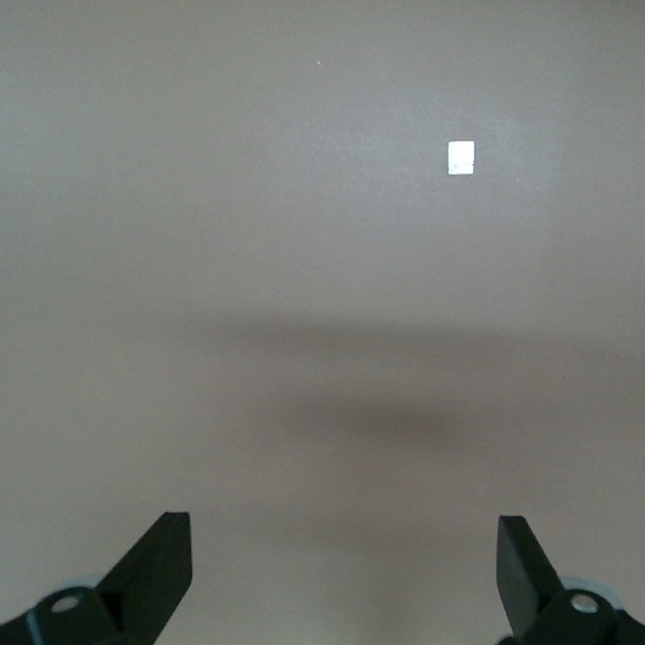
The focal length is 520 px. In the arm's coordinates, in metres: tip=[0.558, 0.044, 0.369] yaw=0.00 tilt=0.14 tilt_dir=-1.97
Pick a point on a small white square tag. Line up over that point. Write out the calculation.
Small white square tag: at (462, 157)
Spot straight below the gripper: (388, 310)
Gap right in the picture: about 0.074 m
Gap up in the picture: about 0.147 m
Picture right, in the arm's axes = (cos(yaw), sin(yaw)) = (cos(0.00), sin(0.00)) = (1.000, 0.000)
Picture up, in the arm's axes = (-sin(yaw), cos(yaw)) = (0.000, 1.000)
Move = gap right * picture right + gap up * picture up = 0.074 * (1.000, 0.000) + 0.147 * (0.000, 1.000) = (0.074, 0.147) m
New position = tip + move = (0.558, 0.044) + (0.074, 0.147) = (0.632, 0.191) m
Distance to move = sqrt(0.074^2 + 0.147^2) = 0.165 m
Lined up already (within 0.02 m)? 0.165 >= 0.02, so no
